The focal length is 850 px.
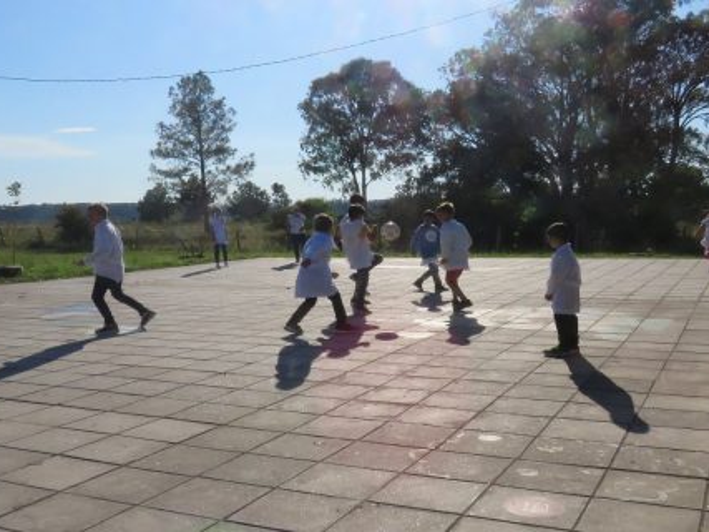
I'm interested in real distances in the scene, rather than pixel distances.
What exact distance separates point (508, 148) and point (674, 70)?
6609mm

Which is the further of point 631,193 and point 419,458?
point 631,193

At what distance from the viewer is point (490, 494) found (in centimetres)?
411

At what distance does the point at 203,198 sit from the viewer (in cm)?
5036

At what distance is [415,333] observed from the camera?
9.34m

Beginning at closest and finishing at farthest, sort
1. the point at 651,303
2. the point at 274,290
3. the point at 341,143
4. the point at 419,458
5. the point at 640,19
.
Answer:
1. the point at 419,458
2. the point at 651,303
3. the point at 274,290
4. the point at 640,19
5. the point at 341,143

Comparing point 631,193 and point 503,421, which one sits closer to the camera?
point 503,421

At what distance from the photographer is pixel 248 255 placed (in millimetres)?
26816

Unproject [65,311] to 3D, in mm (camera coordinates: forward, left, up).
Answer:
(12206, 4218, -666)

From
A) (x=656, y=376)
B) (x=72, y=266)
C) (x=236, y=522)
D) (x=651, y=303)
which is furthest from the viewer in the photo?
(x=72, y=266)

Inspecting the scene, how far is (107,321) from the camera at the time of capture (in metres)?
9.99

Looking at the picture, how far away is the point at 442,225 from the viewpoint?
11.7 metres

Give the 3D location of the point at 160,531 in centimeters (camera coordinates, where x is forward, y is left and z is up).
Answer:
(374, 86, -118)

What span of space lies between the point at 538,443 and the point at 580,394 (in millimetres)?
1327

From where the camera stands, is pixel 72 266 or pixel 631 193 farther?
pixel 631 193

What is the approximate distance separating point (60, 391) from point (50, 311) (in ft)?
19.6

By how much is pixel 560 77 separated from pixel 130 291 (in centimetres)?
2194

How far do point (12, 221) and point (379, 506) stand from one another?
2295 cm

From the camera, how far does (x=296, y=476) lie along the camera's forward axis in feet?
14.6

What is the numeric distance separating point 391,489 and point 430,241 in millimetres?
8942

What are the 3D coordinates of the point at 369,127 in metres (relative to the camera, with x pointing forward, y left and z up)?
(44.71, -0.78, 7.32)

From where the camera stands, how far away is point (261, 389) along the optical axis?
659cm

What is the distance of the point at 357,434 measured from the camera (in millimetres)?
5223
